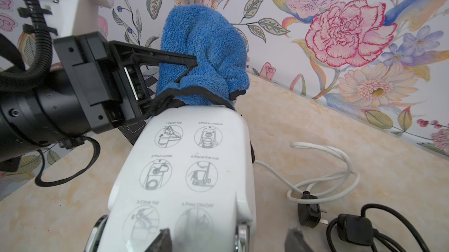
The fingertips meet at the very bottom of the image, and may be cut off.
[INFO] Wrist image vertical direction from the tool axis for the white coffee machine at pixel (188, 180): up
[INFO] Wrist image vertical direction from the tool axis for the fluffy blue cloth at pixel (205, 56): up
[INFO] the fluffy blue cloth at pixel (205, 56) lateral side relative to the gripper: left
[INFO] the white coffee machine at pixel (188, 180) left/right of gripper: left
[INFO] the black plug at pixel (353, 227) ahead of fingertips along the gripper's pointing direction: 13 centimetres
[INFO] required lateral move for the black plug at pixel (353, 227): right
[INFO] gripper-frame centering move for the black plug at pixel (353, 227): right: 19 centimetres, down: 15 centimetres
